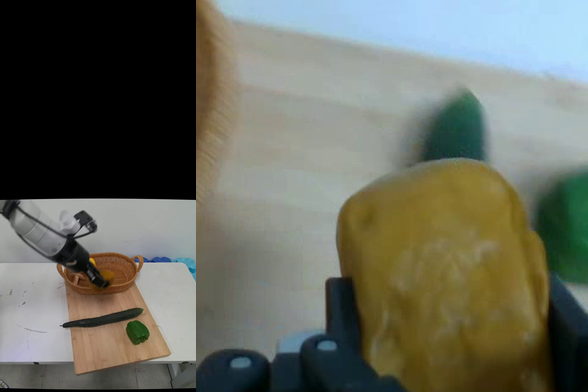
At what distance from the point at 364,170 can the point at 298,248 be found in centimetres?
6.6

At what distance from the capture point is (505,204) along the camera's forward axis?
0.599 feet

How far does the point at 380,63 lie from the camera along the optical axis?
49.0cm

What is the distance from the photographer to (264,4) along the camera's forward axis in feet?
1.614

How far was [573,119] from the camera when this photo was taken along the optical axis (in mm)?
492

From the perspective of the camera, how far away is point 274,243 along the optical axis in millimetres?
423

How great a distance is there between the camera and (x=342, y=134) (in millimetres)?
461

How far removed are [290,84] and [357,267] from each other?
0.313 m

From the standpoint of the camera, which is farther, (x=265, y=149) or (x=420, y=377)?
(x=265, y=149)

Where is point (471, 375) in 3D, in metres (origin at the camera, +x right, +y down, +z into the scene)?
(0.018, 0.040, 0.165)

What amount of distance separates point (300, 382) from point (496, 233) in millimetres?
62

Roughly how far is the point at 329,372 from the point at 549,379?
0.194 feet

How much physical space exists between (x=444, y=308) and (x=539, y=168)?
0.316m

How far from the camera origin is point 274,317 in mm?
404

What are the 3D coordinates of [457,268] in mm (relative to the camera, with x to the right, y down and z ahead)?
(15, 17, 171)

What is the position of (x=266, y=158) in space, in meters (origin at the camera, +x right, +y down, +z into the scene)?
(-0.076, -0.023, 0.446)

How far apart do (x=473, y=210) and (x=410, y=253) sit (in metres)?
0.019

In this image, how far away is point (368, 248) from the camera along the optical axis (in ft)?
0.576

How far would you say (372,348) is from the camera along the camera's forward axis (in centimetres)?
16.6

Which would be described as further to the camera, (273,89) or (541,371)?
(273,89)

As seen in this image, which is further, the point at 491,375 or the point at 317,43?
the point at 317,43
